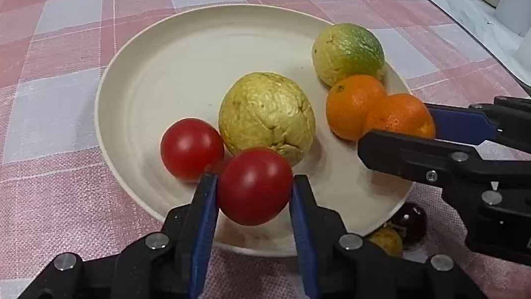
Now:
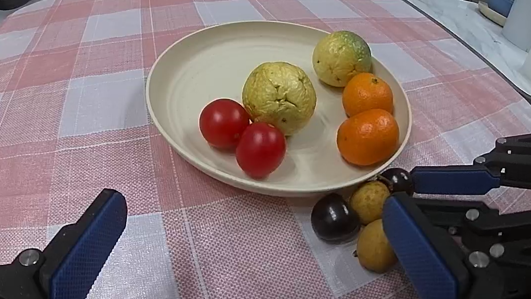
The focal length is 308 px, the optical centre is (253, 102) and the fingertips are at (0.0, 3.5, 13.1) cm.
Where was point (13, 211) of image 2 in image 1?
out of view
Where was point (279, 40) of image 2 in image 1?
[261, 27]
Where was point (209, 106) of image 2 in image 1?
[172, 129]
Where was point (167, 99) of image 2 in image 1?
[124, 110]
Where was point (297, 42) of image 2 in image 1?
[283, 30]
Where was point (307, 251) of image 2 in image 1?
out of view
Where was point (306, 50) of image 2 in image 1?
[295, 40]
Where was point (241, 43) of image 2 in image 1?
[216, 32]
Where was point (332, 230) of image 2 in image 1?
out of view
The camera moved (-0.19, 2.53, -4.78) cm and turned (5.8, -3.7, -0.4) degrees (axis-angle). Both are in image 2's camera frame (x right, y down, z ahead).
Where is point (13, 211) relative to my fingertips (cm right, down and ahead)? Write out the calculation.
Match in image 1: out of view, so can't triangulate
Depth ~ 14.1 cm
Right of the camera ~ -15.2 cm
Down from the camera ~ 6.9 cm
From the fingertips = (right, down, depth) - fingertips = (-15.2, 6.9, 14.1) - (0.0, 3.5, 13.1) = (-15.2, 3.4, 1.0) cm
Would closing now pinch that exact spot? no
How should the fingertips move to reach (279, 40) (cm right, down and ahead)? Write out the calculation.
Match in image 1: (261, 27)
Lens distortion: small
Without the rotation = (261, 27) rotated by (-5.8, 3.7, 0.4) degrees = (281, 59)
Disparity in y = 59 - 40 = 19 px
Pixels from centre = 59 - 102 = -43 px
Depth = (focal length * move down - pixels from centre * move ahead) / disparity = (308 * 2.53 - (-43) * (-4.78)) / 19 = (779.24 - 205.54) / 19 = 573.7 / 19 = 30.2 cm
Right of the camera = (x - centre x) * depth / focal length = (279 - 253) * 30.2 / 308 = 2.5 cm
Down from the camera = (y - centre y) * depth / focal length = (40 - 102) * 30.2 / 308 = -6.1 cm
From the fingertips = (right, down, depth) - fingertips = (2.5, -6.1, 30.2) - (0.0, 3.5, 13.1) = (2.5, -9.6, 17.1) cm
Would closing now pinch that exact spot? no
